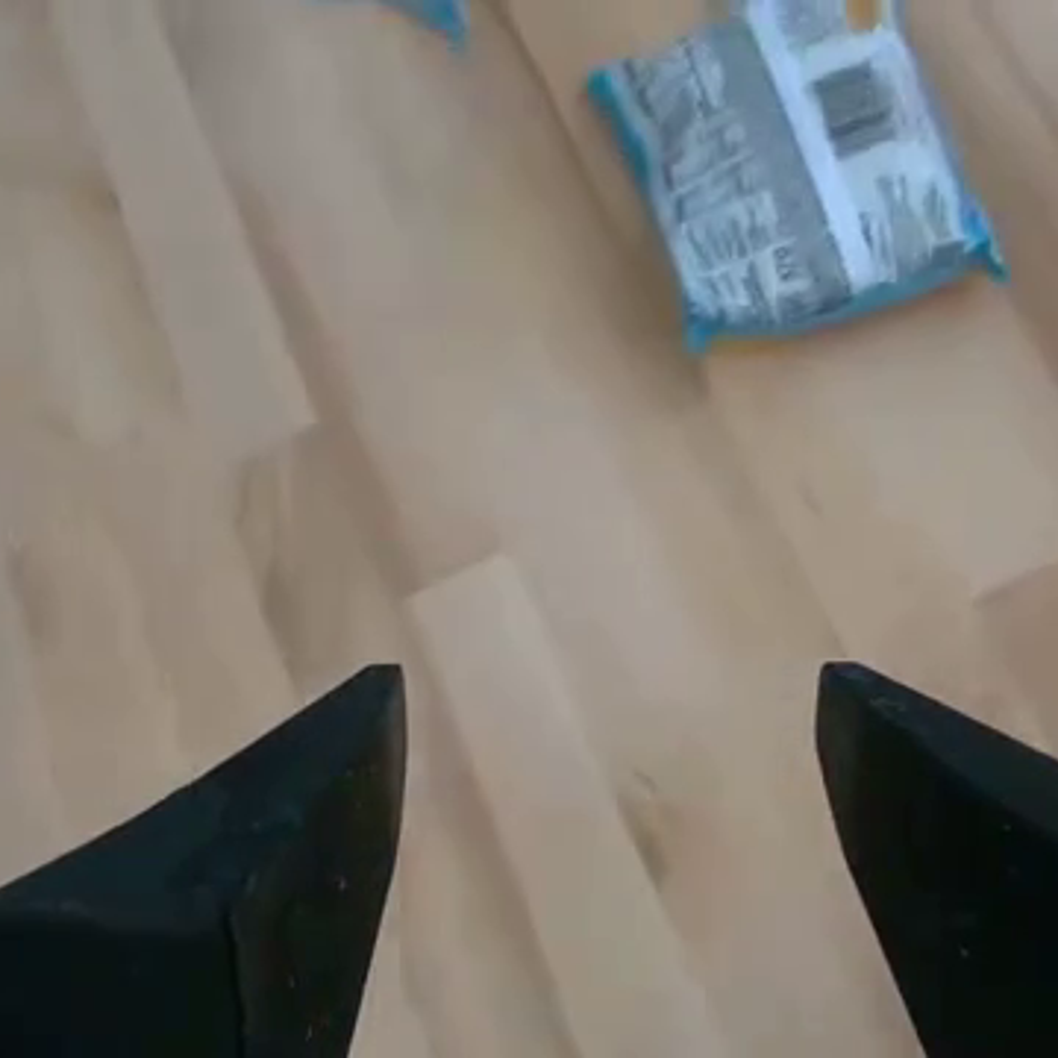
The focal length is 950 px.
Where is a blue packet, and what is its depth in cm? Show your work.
Pixel: (780, 130)
Edges: (659, 222), (936, 116)
Size in the image = sqrt((936 - 659)^2 + (222 - 116)^2) = 297 px
Physical size ≈ 9.9 cm
Distance from the camera = focal length * physical size / size in the image = 950 * 9.9 / 297 = 31.7 cm
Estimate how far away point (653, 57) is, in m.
0.353
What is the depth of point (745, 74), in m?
0.333
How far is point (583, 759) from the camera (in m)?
0.331
